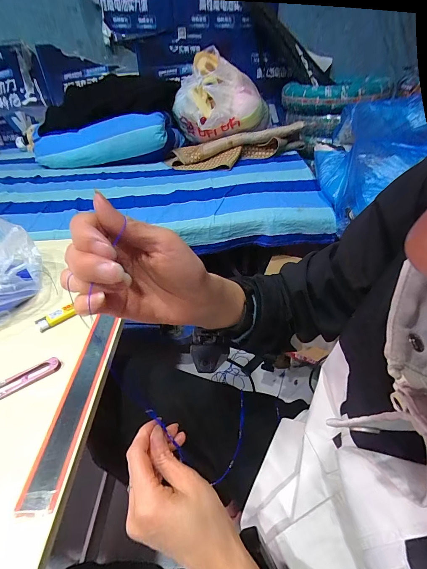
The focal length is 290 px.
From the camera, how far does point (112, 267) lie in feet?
0.540

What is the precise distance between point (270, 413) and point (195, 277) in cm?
35.6

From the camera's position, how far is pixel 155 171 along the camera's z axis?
3.350 ft

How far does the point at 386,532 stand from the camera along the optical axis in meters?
0.200

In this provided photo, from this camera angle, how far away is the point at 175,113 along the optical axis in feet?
3.611

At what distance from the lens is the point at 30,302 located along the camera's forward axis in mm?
453

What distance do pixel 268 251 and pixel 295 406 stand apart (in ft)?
1.325

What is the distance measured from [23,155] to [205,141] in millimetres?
793

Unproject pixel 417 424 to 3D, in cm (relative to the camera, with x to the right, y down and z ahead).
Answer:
(8.4, 5.7, 11.8)

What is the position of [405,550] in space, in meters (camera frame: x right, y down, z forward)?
(0.125, 0.173, 0.187)

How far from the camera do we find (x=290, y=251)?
0.758 meters

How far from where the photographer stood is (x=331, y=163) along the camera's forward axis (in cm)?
76.8

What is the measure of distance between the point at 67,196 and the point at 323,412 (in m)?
0.907

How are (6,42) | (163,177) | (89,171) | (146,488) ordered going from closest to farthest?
(146,488) → (163,177) → (89,171) → (6,42)

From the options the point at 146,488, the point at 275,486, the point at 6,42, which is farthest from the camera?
the point at 6,42

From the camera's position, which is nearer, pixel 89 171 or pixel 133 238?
pixel 133 238

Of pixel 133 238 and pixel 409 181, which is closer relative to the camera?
pixel 133 238

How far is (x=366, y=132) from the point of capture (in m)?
0.753

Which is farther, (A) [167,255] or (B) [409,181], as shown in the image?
(B) [409,181]

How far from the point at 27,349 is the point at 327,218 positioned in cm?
68.3

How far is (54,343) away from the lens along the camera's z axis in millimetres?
390

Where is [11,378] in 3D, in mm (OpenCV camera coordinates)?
(-241, 112, 342)

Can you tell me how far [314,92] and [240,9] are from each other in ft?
1.664
